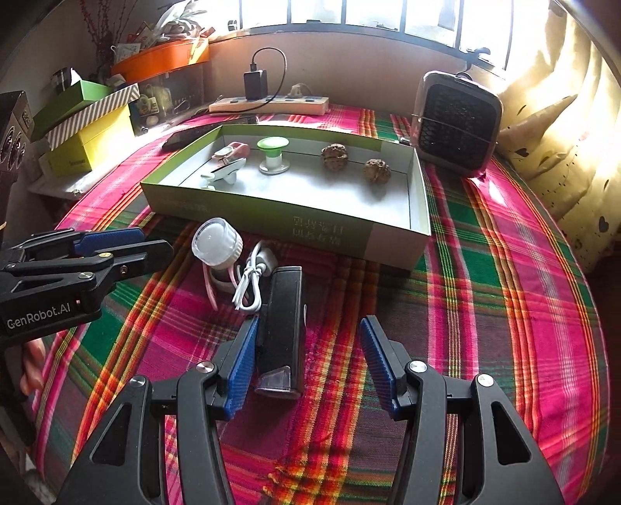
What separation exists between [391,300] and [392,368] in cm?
7.5

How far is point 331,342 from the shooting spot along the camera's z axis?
0.13 meters

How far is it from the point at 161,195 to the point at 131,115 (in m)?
0.45

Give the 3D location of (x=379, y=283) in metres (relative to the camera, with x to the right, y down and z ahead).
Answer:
(0.046, 0.015, 0.153)

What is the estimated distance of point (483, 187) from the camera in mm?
257

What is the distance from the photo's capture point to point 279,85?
0.50 metres

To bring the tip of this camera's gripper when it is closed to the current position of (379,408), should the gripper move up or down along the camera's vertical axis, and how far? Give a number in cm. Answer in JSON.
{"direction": "down", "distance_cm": 4.0}

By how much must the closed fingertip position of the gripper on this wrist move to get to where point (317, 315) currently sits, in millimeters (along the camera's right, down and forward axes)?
(4, -4, 9)

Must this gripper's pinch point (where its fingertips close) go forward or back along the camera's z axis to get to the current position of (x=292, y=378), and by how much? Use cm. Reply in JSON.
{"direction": "back", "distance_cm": 3.8}

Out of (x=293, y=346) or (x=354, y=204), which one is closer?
(x=293, y=346)

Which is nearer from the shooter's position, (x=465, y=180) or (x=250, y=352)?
(x=250, y=352)

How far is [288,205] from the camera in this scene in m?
0.15

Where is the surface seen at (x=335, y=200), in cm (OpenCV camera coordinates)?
(2.4, -5.3, 20.8)

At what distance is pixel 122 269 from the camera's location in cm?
9.6

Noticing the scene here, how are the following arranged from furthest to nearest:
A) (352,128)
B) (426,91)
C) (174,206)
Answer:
(352,128), (426,91), (174,206)

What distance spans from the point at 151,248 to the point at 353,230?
0.12 m

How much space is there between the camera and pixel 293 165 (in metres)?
0.25

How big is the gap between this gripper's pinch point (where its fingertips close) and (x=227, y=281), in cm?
5.6

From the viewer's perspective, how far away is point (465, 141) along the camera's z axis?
224 millimetres

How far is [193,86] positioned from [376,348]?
72.9cm

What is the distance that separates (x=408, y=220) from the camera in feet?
0.63

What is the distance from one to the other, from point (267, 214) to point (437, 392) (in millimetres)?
140

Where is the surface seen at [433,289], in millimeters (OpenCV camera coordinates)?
(87, 20, 150)

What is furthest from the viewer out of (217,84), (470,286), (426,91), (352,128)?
(217,84)

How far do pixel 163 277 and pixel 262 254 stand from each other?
81mm

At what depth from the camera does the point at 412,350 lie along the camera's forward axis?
12.3 cm

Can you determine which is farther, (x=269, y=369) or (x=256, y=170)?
(x=256, y=170)
